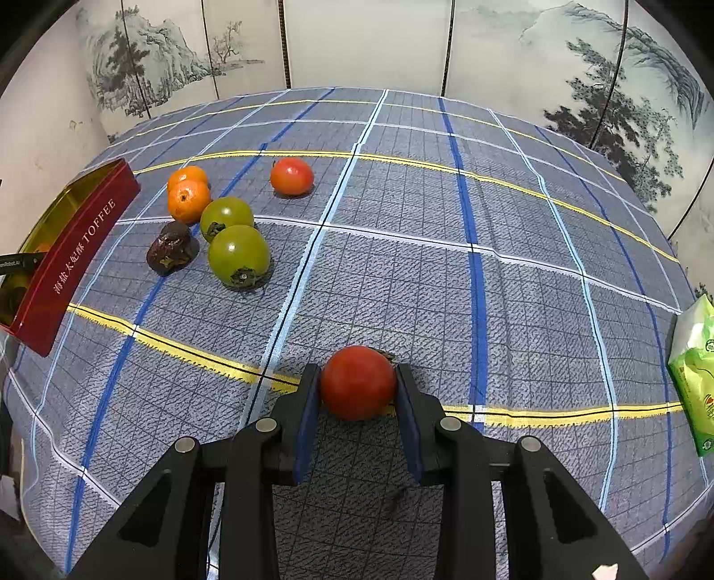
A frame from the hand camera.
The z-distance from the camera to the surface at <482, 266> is 16.5 centimeters.
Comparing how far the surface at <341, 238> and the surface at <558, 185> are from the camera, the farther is the surface at <558, 185>.
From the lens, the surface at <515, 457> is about 6.1 centimeters away.
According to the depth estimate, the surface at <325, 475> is 10.3 centimeters from the camera.
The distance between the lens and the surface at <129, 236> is 19.2 centimeters.
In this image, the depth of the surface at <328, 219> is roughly 19.0 centimeters.
